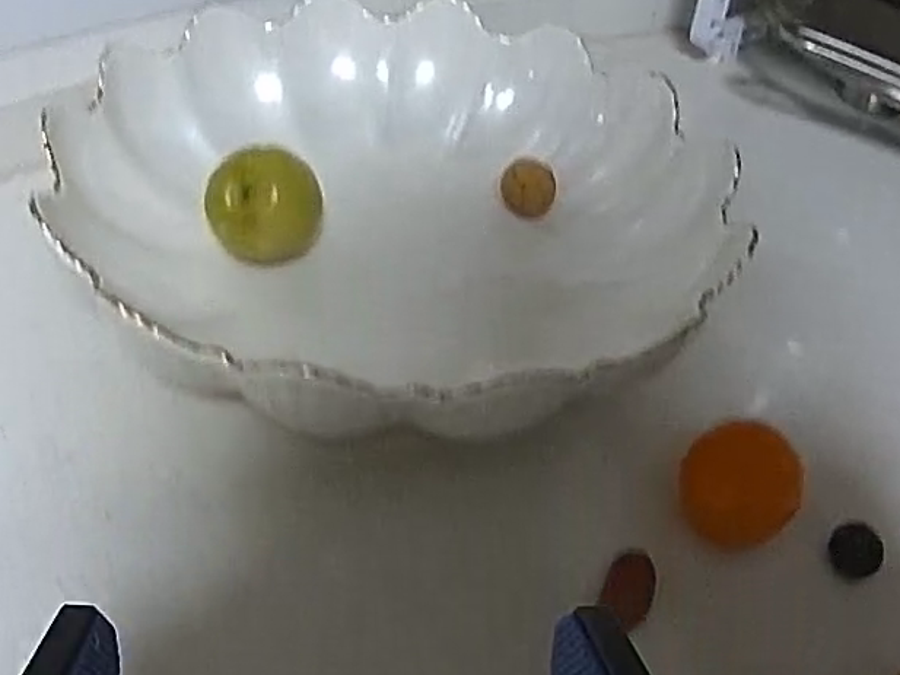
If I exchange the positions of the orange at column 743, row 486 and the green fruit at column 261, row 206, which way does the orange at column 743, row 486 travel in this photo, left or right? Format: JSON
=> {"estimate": "left"}
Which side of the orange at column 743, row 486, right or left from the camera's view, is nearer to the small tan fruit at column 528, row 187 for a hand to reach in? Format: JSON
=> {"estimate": "left"}
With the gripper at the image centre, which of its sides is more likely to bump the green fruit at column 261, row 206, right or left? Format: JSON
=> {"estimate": "left"}
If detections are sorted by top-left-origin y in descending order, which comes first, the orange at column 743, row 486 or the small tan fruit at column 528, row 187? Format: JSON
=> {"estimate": "the orange"}
